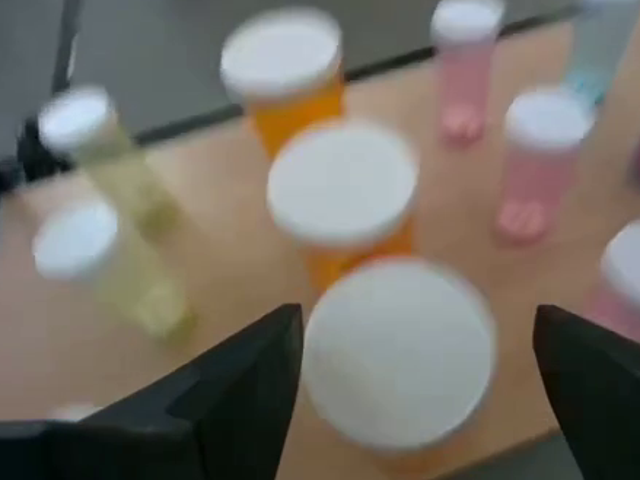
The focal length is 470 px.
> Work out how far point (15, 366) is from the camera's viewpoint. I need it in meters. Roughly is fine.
0.21 m
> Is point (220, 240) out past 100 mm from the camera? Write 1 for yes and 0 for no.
1
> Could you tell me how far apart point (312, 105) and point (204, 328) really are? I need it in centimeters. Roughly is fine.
10 cm
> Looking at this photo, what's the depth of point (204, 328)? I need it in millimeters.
197 mm
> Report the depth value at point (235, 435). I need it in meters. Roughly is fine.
0.07 m
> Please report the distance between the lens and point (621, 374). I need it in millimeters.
68 mm
